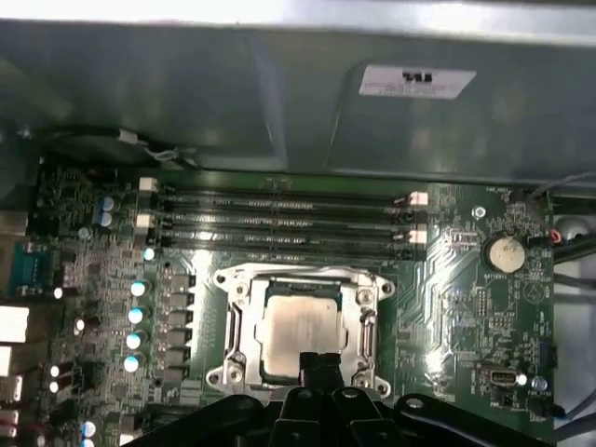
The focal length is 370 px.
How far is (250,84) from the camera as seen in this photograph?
117 mm

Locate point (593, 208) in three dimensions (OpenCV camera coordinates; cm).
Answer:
(18.5, -1.2, 22.7)

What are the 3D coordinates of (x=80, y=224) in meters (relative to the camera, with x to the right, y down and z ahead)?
(-0.126, -0.002, 0.215)

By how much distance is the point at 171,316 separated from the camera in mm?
204

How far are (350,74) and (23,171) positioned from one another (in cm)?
16.0

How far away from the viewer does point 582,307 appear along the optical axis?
222mm

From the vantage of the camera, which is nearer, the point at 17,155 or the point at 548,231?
the point at 17,155

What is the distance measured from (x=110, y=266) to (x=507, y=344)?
0.231m

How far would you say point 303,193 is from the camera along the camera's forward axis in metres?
0.213

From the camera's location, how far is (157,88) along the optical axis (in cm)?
12.8

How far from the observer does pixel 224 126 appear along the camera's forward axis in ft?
0.522

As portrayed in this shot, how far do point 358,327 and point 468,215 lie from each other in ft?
0.299

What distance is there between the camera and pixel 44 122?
0.518ft

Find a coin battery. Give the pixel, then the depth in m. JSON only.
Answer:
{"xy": [505, 252], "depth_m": 0.205}

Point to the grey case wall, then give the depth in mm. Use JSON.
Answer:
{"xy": [279, 92], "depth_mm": 120}

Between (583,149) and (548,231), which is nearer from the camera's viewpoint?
(583,149)

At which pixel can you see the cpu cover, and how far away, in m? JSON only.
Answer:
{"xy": [243, 321], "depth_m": 0.204}

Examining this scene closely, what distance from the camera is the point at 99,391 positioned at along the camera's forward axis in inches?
8.12

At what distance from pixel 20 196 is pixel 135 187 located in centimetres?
5.8

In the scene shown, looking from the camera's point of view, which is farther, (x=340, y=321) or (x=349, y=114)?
(x=340, y=321)
